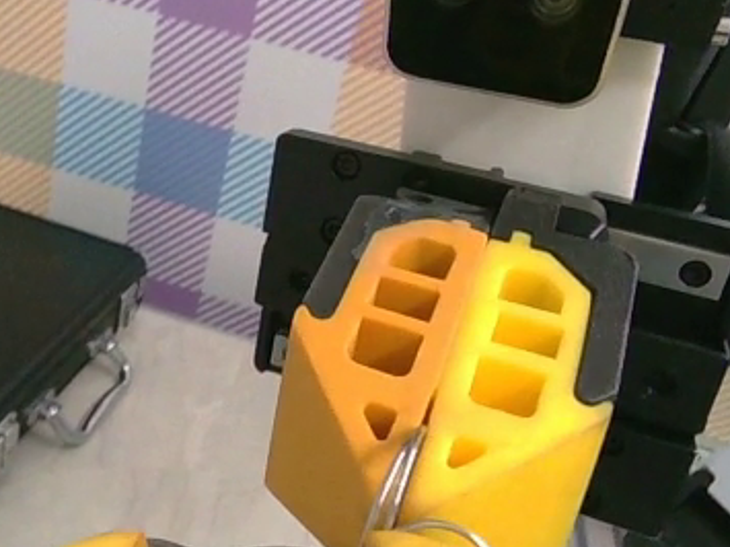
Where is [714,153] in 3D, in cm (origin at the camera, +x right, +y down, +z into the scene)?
(9.6, -3.3, 23.8)

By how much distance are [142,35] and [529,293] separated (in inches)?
25.90

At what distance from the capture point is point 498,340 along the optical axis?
13.8cm

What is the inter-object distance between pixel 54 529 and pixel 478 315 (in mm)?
447

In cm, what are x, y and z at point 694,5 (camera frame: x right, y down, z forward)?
(5.8, -4.8, 15.2)

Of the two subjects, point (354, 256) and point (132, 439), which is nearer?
point (354, 256)

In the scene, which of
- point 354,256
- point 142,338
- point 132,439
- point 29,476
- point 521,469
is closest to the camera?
point 521,469

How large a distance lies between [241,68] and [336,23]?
9.5cm

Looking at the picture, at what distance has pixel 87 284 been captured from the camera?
632 millimetres

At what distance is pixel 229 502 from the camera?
560mm

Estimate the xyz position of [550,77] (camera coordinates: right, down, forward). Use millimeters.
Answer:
(34, -37, 158)

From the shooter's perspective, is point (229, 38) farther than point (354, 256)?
Yes

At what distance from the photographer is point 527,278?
146 millimetres

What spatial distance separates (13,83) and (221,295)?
29.5cm

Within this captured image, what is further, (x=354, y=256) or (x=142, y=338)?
(x=142, y=338)

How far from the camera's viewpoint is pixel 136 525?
518mm

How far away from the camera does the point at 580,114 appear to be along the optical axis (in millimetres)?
168

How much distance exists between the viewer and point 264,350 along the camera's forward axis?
0.674 feet

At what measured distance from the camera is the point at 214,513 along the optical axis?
1.798 ft

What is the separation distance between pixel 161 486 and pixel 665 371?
44.8cm

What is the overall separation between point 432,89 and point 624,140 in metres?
0.040

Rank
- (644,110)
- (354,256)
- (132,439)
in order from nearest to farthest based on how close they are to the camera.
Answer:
1. (354,256)
2. (644,110)
3. (132,439)

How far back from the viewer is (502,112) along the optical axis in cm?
17.1
